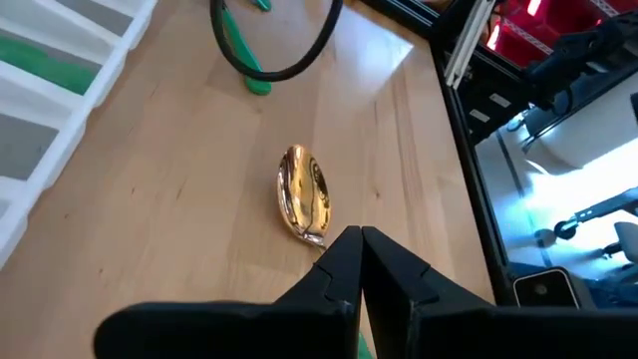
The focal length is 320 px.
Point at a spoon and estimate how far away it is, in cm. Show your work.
Pixel: (302, 190)
Edge pixels: (292, 146), (312, 244)
Apparent size = sqrt((312 - 292)**2 + (244 - 146)**2) = 100 px
True size ~ 6.7 cm
Distance = focal length * true size / apparent size = 320 * 6.7 / 100 = 21.4 cm
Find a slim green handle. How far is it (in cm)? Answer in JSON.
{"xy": [260, 88], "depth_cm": 27.1}
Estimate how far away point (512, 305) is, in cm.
26.8
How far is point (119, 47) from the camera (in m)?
0.21
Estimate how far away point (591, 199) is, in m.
2.39
